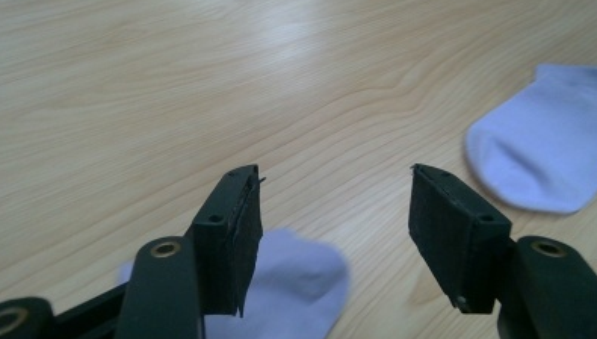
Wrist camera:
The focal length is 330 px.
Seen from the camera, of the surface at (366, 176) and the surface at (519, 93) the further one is the surface at (519, 93).
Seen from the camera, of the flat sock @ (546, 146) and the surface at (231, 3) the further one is the surface at (231, 3).
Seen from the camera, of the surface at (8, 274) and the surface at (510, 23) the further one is the surface at (510, 23).
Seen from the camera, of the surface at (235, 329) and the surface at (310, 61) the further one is the surface at (310, 61).
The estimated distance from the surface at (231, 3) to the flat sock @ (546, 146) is 0.279 m.
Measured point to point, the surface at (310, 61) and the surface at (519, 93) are 0.165 m apart.
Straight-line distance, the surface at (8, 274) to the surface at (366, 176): 0.196 m.
